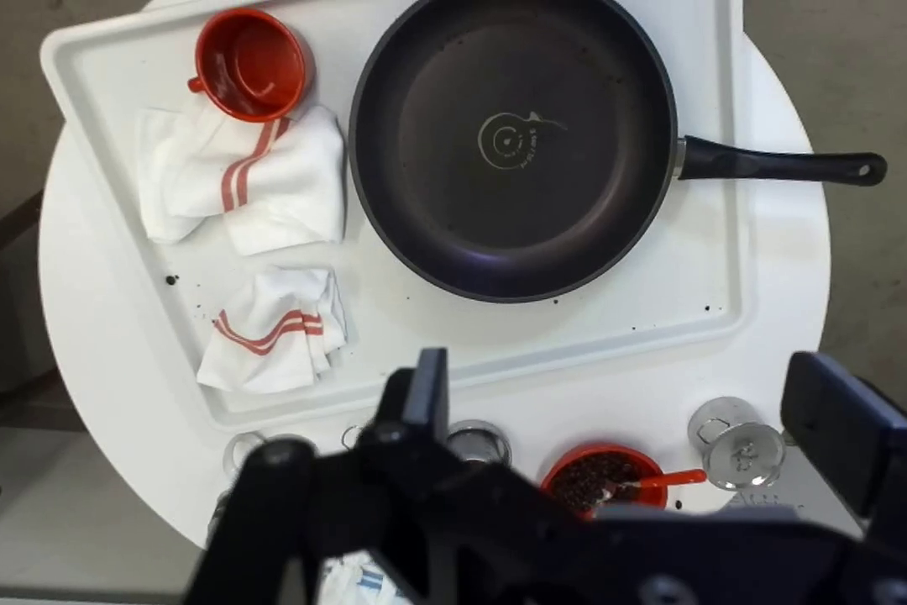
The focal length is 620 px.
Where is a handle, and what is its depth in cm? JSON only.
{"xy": [715, 160], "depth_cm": 59.8}
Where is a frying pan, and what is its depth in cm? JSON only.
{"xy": [517, 148], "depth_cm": 63.5}
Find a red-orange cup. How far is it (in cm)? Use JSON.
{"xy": [252, 55], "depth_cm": 57.9}
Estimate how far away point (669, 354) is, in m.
0.756
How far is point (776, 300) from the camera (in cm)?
73.4
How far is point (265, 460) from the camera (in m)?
0.103
